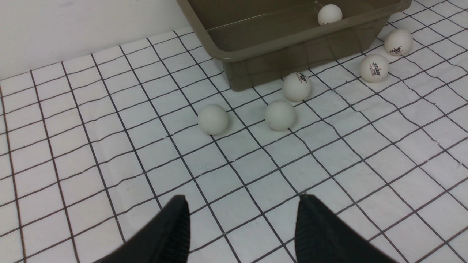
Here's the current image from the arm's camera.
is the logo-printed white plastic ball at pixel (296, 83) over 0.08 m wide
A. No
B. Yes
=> A
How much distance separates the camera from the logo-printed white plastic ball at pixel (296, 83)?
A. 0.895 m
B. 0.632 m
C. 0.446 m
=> C
